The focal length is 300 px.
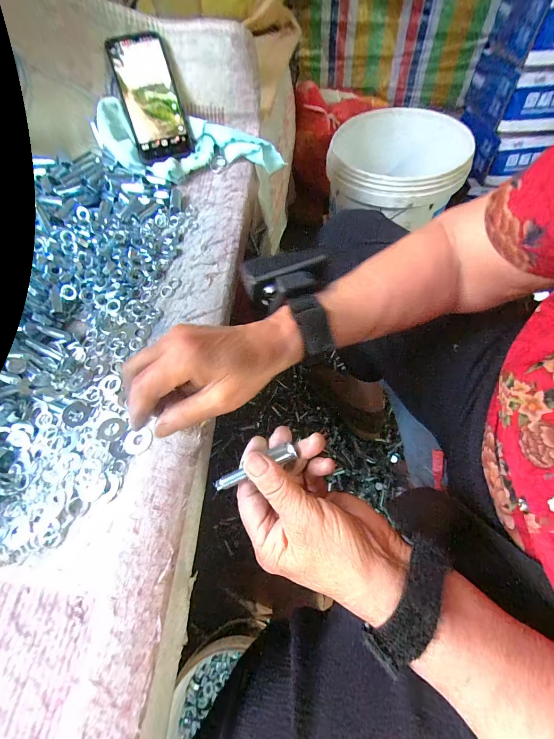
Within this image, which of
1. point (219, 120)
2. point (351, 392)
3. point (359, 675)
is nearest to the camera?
point (359, 675)

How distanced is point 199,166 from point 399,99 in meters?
1.023

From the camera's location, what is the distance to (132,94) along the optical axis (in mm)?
395

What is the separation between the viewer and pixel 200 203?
38.2 centimetres

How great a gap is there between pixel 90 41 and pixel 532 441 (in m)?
0.659

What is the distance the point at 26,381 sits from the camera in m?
0.267

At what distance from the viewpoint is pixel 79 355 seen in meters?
0.293

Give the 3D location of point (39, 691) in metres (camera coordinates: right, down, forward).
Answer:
(-0.143, 0.193, 0.178)

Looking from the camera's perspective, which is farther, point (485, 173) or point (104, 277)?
point (485, 173)

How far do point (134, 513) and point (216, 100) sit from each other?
529mm

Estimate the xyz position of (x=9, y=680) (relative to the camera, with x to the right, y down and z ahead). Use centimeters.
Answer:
(-16.5, 19.2, 18.3)

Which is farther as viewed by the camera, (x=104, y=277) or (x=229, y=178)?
(x=229, y=178)

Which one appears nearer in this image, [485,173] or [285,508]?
[285,508]

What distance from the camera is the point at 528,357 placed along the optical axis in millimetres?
244

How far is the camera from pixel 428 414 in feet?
1.311

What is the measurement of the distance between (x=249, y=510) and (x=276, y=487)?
3.2 centimetres

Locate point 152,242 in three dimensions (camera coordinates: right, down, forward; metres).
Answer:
(-0.147, -0.151, 0.351)

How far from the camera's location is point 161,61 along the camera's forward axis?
1.323ft

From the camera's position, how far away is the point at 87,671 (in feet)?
0.577

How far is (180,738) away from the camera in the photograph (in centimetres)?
42.8

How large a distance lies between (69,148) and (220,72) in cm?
23.9

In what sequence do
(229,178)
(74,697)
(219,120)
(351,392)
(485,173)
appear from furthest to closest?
(485,173) → (351,392) → (219,120) → (229,178) → (74,697)

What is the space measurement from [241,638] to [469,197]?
47.93 inches
